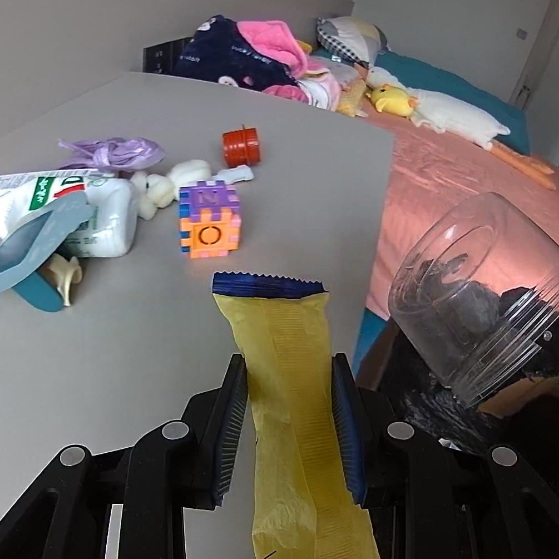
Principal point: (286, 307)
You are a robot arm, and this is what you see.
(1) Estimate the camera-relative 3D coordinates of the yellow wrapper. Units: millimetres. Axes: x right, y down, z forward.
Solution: (3, 42, 100)
